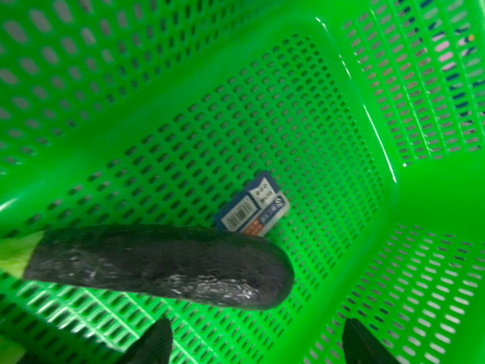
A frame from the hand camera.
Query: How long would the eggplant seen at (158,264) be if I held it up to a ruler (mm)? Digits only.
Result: 151
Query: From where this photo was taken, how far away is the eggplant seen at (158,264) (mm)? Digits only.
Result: 114
